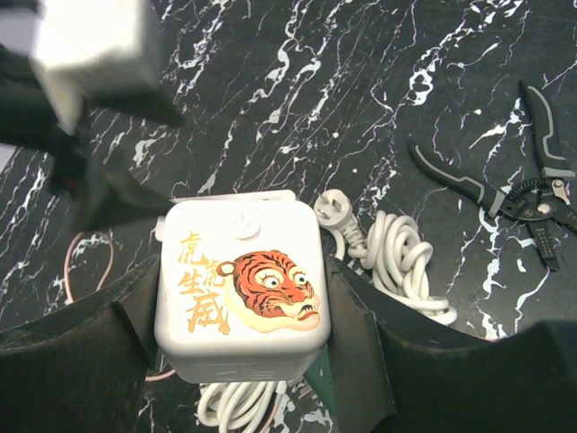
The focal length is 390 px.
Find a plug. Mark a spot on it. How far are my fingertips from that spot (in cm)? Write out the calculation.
Where the fingertips would meet: at (245, 266), depth ≈ 14.9 cm
Plug: at (333, 207), depth ≈ 35.1 cm
Forward = object depth - fingertip depth = 35.1 - 14.9 = 20.2 cm
Right of the fingertips ≈ 6.8 cm
Down from the fingertips ≈ -3.0 cm
Distance = √(forward² + right² + down²) = √(20.2² + 6.8² + (-3.0)²) = 21.5 cm
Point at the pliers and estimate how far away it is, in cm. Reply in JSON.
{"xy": [536, 202], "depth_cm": 31.9}
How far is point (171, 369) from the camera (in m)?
0.398
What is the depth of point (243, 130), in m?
0.465
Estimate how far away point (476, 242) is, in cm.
33.1
